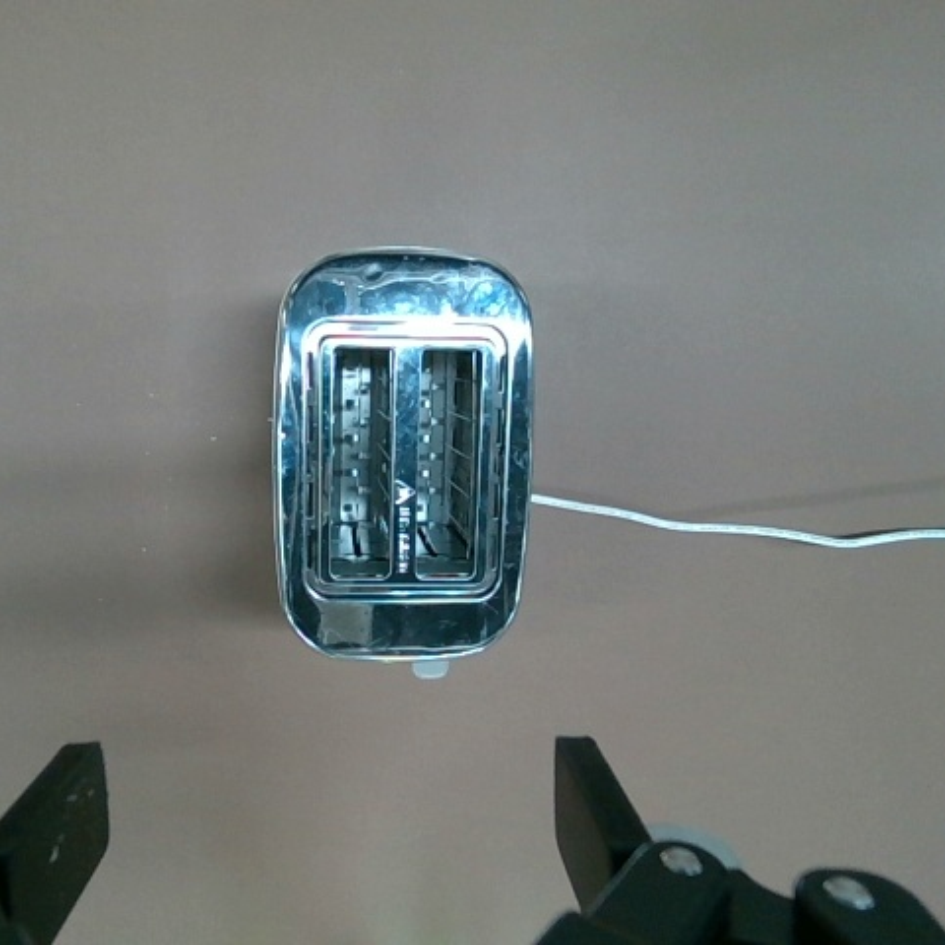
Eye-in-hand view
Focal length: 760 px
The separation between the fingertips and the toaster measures 294 millimeters.
